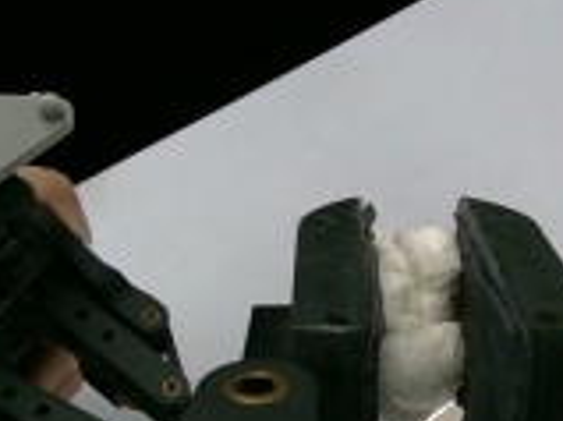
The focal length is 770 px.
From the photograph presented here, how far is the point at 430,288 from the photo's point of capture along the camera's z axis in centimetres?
9.3

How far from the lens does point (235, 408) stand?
66 millimetres

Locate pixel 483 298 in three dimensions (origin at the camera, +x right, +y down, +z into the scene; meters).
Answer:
(0.023, 0.010, 0.085)

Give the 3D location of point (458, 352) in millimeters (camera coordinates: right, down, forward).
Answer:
(21, 17, 90)

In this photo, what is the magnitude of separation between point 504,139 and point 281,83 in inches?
7.73

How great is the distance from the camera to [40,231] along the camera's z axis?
8.58 inches

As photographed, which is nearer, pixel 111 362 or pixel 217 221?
pixel 111 362

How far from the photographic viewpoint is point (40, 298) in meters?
0.219

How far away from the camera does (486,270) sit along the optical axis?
0.086m

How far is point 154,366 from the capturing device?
21.4 cm

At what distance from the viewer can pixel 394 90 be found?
0.468m

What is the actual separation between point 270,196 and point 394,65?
0.129 m

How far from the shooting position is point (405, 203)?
1.249 ft

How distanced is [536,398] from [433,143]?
346mm

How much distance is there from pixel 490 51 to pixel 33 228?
0.323 metres

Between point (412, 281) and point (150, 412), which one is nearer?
point (412, 281)

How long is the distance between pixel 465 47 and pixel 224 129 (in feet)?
0.543

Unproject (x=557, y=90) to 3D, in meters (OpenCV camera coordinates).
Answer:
(0.147, -0.064, 0.398)

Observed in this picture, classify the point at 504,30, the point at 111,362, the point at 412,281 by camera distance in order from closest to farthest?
the point at 412,281, the point at 111,362, the point at 504,30

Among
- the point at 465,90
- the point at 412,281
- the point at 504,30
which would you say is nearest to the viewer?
the point at 412,281

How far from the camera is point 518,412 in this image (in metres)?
0.074

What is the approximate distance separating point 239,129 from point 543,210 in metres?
0.233
